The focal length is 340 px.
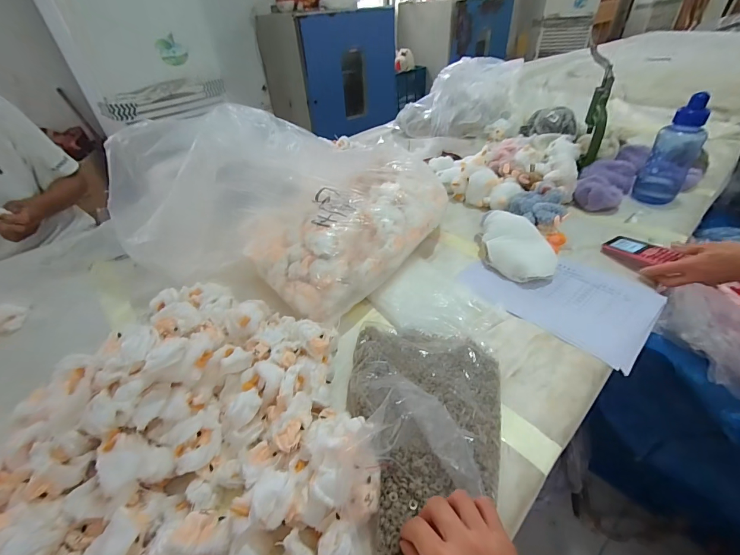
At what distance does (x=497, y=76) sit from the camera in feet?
4.041

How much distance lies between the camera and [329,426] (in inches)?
15.36

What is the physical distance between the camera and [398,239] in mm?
618

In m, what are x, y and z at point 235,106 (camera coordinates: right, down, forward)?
(-0.258, -0.329, 0.648)

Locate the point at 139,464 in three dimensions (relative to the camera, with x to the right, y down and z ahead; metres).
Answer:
(-0.247, 0.200, 0.361)

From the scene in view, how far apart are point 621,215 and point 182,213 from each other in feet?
3.114

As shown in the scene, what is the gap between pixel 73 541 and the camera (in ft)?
1.131

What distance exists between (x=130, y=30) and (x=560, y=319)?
2.111 metres

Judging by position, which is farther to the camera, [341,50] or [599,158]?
[341,50]

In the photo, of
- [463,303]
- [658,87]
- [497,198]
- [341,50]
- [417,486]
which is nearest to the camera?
[417,486]

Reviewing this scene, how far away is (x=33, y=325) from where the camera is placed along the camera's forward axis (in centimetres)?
62.2

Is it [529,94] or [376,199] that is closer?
[376,199]

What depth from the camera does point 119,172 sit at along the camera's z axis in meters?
0.606

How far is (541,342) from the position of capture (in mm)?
531

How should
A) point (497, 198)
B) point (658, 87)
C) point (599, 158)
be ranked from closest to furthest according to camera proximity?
point (497, 198)
point (599, 158)
point (658, 87)

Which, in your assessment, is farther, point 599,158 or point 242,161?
point 599,158

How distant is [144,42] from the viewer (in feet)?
5.315

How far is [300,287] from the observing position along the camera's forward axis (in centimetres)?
56.8

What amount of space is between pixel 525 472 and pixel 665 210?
0.766 m

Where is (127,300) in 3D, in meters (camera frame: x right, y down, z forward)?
(-0.505, 0.048, 0.704)

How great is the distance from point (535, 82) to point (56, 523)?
6.633ft

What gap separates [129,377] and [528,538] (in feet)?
3.366

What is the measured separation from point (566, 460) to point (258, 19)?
2766 millimetres
